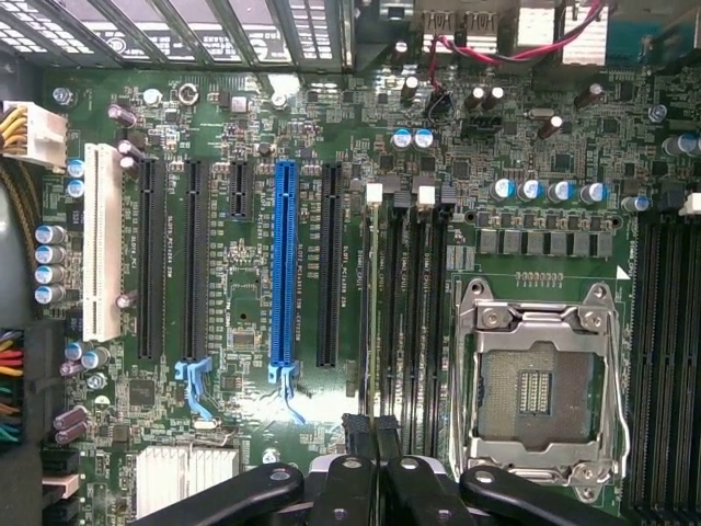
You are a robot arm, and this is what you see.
The empty processor socket at x=537, y=378 lies at roughly 7.7 inches from the camera.
In the real scene, the empty processor socket at x=537, y=378 and the spot at pixel x=196, y=81 are separated by 8.2 inches, point to point.
The spot at pixel x=239, y=33 appears at a camera distance of 6.5 inches.
The spot at pixel x=217, y=22 appears at a camera distance of 6.2 inches.
The distance between the camera and the spot at pixel x=519, y=400 comes out to 7.8 inches.
The spot at pixel x=456, y=289 has a depth from the camera of 7.8 inches.
Relative to the camera, the spot at pixel x=277, y=148 sits at a depth of 7.8 inches.
